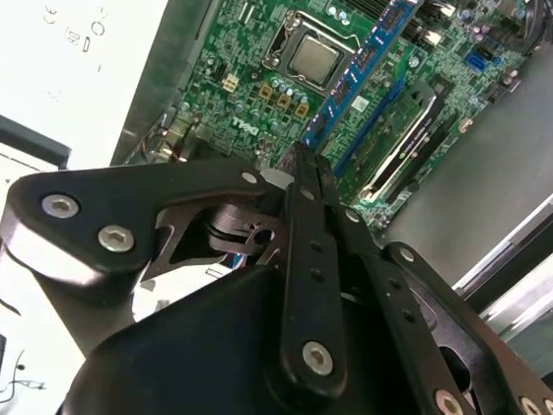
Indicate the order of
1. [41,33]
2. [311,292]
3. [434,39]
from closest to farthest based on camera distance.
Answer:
[311,292] → [41,33] → [434,39]

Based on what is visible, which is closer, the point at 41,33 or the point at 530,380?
the point at 530,380

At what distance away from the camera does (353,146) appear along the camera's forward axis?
361mm

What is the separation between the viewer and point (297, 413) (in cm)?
6.4

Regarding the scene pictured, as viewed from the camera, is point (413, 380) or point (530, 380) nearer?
point (413, 380)

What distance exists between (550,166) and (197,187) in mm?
245

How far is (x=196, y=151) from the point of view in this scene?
0.312m

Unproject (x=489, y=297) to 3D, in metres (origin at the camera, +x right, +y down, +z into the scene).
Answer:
(0.139, 0.059, 0.255)

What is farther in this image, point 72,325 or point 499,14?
point 499,14

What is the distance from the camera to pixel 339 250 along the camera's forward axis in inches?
4.52

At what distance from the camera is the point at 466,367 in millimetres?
100

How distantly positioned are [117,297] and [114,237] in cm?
1.1

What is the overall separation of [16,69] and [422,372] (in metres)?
0.233

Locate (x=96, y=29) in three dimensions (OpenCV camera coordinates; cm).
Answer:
(-9.0, -8.9, 19.0)

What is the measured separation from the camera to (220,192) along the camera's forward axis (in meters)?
0.104

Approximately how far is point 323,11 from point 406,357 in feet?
0.980

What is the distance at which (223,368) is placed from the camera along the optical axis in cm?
6.6

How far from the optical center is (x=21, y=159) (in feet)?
0.723

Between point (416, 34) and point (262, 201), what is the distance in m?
0.260

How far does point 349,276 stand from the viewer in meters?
0.107

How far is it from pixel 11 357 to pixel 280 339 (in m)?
2.254

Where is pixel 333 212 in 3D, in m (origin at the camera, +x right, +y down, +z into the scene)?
(0.019, 0.002, 0.127)

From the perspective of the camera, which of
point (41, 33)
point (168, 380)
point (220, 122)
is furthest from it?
point (220, 122)
